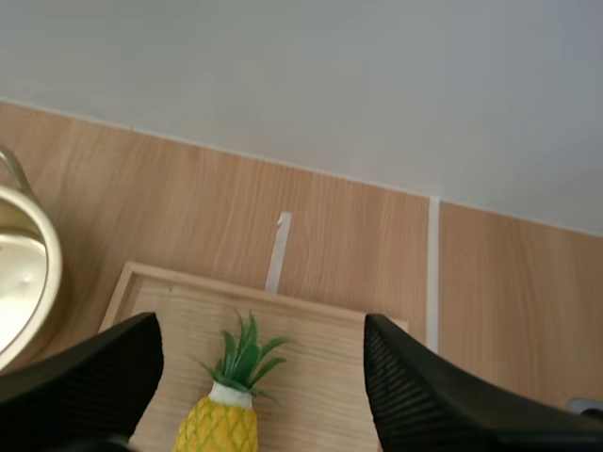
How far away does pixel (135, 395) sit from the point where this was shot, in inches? 3.8 inches
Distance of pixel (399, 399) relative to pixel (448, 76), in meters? 0.245 meters
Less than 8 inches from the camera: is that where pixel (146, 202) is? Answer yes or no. no
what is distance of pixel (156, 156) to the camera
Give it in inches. 15.6 inches
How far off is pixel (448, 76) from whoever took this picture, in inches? 10.2 inches
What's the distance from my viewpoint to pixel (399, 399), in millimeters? 82 millimeters
